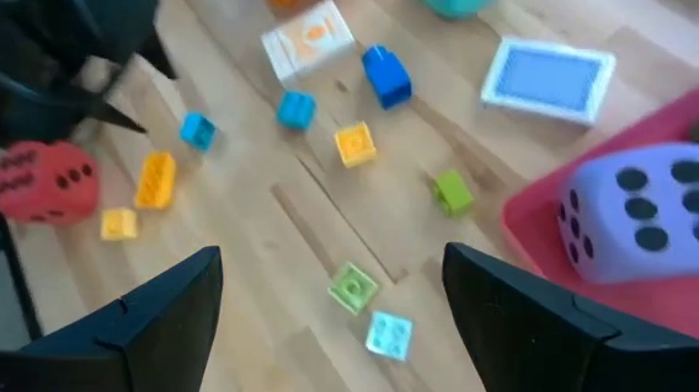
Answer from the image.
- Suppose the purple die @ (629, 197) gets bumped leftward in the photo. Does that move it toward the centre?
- Yes
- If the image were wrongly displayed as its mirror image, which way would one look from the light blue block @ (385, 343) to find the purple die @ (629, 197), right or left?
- Left
